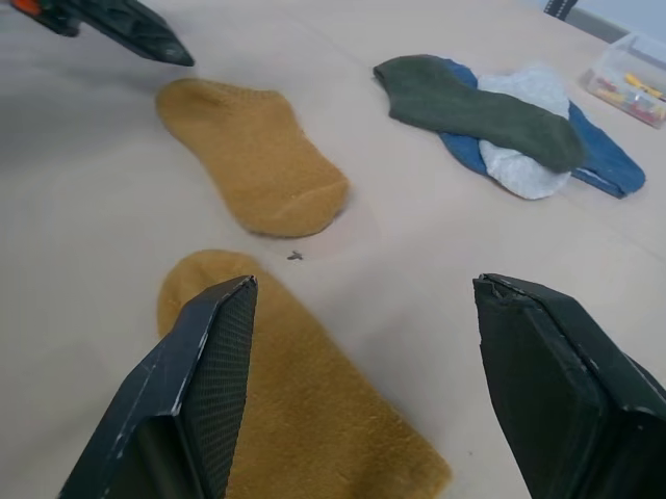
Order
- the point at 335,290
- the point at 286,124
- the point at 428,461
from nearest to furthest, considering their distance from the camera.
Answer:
the point at 428,461 < the point at 335,290 < the point at 286,124

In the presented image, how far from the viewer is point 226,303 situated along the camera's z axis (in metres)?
0.080

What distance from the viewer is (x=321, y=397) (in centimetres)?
17.7

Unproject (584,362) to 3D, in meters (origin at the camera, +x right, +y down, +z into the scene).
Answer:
(0.039, 0.017, 0.062)

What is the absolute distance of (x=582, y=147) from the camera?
0.323 m

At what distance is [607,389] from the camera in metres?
0.058

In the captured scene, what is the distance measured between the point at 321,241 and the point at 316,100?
14.9cm

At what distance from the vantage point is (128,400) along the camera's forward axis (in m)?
0.060

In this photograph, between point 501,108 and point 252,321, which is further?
point 501,108

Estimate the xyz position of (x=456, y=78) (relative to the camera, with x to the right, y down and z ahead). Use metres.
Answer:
(0.115, -0.154, 0.364)

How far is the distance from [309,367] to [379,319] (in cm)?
4.8

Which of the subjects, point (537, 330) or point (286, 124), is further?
point (286, 124)

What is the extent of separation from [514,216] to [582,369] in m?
0.247

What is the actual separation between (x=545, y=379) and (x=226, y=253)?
178mm

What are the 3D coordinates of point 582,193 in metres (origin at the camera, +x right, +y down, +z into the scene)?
(0.200, -0.045, 0.320)

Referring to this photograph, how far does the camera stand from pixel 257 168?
267 millimetres

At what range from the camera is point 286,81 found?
341mm

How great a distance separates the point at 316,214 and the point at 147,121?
0.138m

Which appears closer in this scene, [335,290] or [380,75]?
[335,290]

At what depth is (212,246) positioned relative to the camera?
8.84 inches

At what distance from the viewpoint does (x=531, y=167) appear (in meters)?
0.306

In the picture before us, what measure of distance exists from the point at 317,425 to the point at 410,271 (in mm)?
105

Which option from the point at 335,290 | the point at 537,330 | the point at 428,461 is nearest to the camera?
the point at 537,330
